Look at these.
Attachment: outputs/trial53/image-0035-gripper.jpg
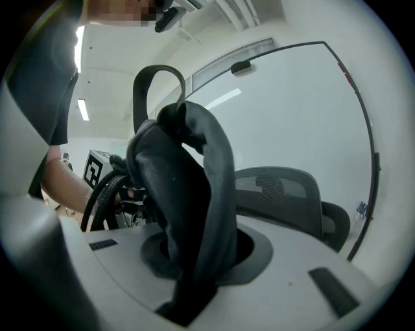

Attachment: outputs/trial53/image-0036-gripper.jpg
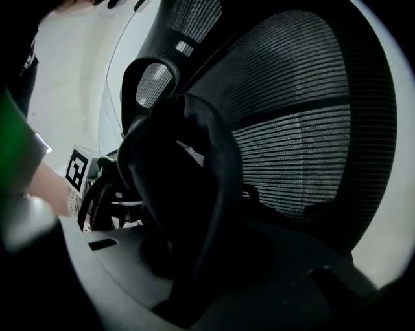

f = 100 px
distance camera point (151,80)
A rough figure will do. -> about 29 cm
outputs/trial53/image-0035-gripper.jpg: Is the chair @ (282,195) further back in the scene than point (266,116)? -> nope
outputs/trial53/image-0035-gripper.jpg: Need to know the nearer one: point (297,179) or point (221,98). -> point (297,179)
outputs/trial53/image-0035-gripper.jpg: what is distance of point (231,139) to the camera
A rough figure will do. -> about 50 cm
